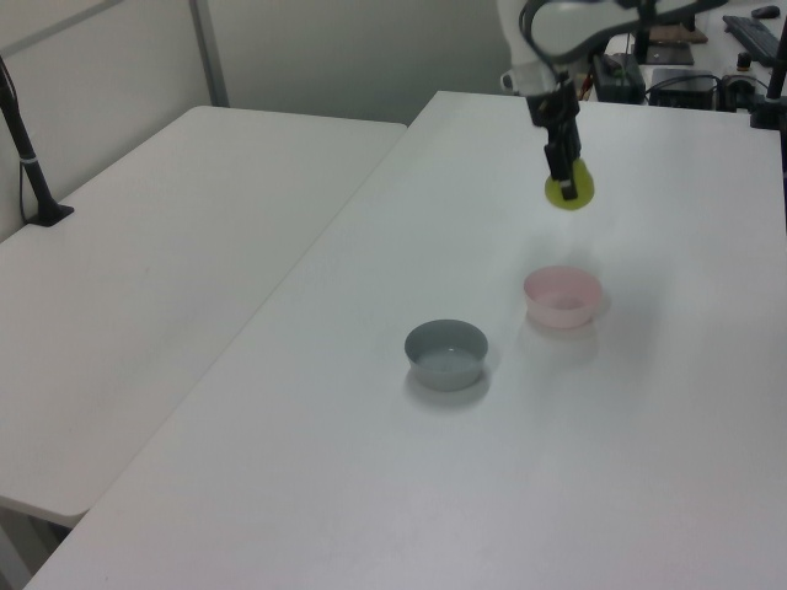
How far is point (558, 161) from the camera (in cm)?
112.9
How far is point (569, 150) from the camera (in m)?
1.153
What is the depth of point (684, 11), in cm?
89.2
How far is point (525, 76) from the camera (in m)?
1.106
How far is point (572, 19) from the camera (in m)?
0.939
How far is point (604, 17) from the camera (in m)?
0.927
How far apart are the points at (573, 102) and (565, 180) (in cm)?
11.7
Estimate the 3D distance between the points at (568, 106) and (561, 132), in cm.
3.9
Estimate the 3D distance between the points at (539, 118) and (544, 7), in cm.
21.4
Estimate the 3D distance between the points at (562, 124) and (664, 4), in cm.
26.2
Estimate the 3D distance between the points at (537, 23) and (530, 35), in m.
0.021
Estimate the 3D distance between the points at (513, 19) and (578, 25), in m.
0.150
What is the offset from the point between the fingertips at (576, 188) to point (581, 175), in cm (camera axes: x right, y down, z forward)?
1.3, -2.5, 2.0
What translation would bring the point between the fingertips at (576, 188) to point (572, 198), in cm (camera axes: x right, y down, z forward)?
-1.3, 2.0, -3.1
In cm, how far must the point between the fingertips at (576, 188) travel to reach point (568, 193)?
4.6
